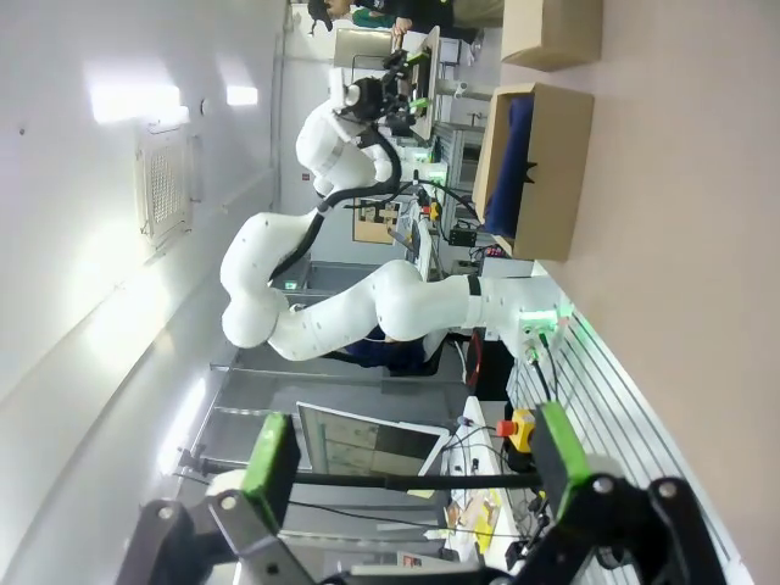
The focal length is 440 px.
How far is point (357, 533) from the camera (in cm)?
249.0
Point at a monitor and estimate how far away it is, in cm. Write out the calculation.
Location: (372, 445)
Edges: (305, 437), (423, 464)
Apparent size = √((423 − 305)² + (464 − 437)²) = 121 px
Physical size ≈ 31.1 cm
Depth = focal length × physical size / apparent size = 440 × 31.1 / 121 = 113.1 cm
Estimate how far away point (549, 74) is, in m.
0.635
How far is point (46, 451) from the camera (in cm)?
155.0
